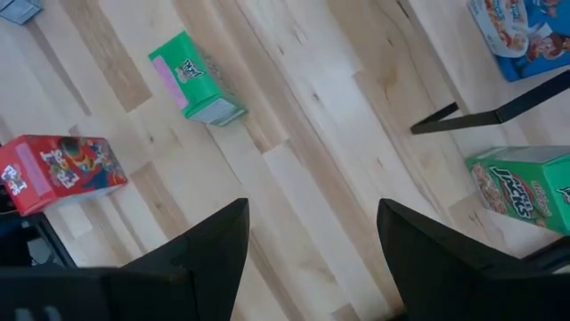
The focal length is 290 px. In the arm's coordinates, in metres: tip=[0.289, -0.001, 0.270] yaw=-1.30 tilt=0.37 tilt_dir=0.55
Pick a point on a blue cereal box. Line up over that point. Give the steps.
Blue cereal box: pixel (523, 25)
Where the gripper would land: (317, 176)
Gap right in the picture ≈ 0.137 m
Gap up in the picture ≈ 0.110 m
Picture right, in the arm's axes = (cos(yaw), sin(yaw)) = (cos(-1.30), sin(-1.30)) = (0.267, -0.964)
Picture up, in the arm's axes = (-sin(yaw), cos(yaw)) = (0.964, 0.267)
Move = gap right * picture right + gap up * picture up = 0.137 * (0.267, -0.964) + 0.110 * (0.964, 0.267) = (0.143, -0.103) m
Target = tip + move = (0.289, -0.001) + (0.143, -0.103) = (0.432, -0.104) m
Distance to move = sqrt(0.143^2 + (-0.103)^2) = 0.176 m
Lined up before moving (within 0.02 m)? 0.176 >= 0.02, so no
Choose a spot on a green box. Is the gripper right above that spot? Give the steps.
Green box: pixel (521, 174)
Where the gripper would land: (317, 176)
Gap right in the picture ≈ 0.204 m
Gap up in the picture ≈ 0.007 m
Picture right, in the arm's axes = (cos(yaw), sin(yaw)) = (cos(-1.30), sin(-1.30)) = (0.267, -0.964)
Picture up, in the arm's axes = (-sin(yaw), cos(yaw)) = (0.964, 0.267)
Move = gap right * picture right + gap up * picture up = 0.204 * (0.267, -0.964) + 0.007 * (0.964, 0.267) = (0.061, -0.195) m
Target = tip + move = (0.289, -0.001) + (0.061, -0.195) = (0.350, -0.196) m
Distance to move = sqrt(0.061^2 + (-0.195)^2) = 0.204 m
Lined up (within 0.02 m)? 0.204 >= 0.02, so no
